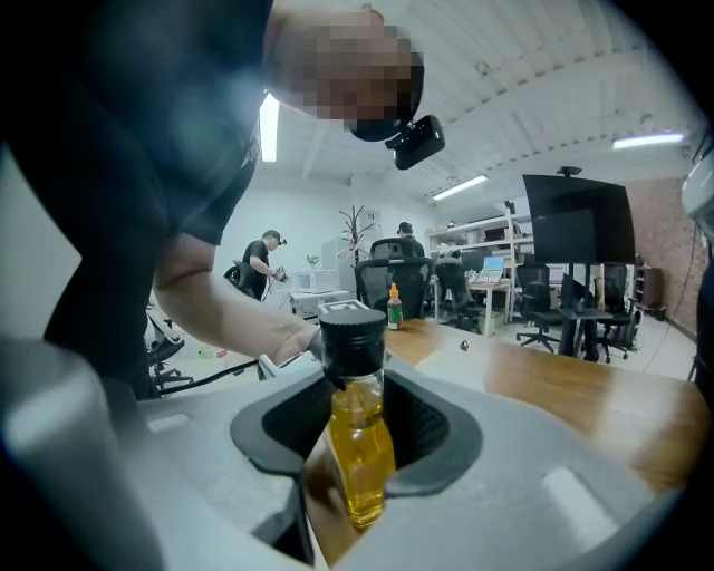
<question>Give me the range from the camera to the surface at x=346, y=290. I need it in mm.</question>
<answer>Depth: 2316 millimeters.</answer>
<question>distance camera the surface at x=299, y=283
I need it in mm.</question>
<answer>I'd say 2008 millimeters.</answer>
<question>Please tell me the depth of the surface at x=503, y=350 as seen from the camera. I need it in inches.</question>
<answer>Maybe 14.3 inches.</answer>
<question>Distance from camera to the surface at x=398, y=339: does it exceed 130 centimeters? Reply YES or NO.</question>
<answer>NO.</answer>
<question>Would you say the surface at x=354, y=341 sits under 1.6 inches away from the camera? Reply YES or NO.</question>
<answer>NO.</answer>
